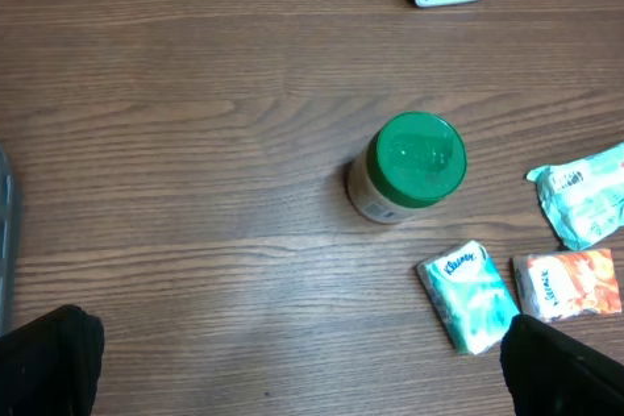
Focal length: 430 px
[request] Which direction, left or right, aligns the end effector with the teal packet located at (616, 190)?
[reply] Right
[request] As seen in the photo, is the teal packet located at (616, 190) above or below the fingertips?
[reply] Above
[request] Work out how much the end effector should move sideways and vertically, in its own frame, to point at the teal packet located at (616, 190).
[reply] Right: 27.7 centimetres and down: 9.9 centimetres
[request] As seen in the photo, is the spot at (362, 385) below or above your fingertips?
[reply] Below
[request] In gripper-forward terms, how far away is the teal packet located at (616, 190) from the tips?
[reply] 25.9 centimetres
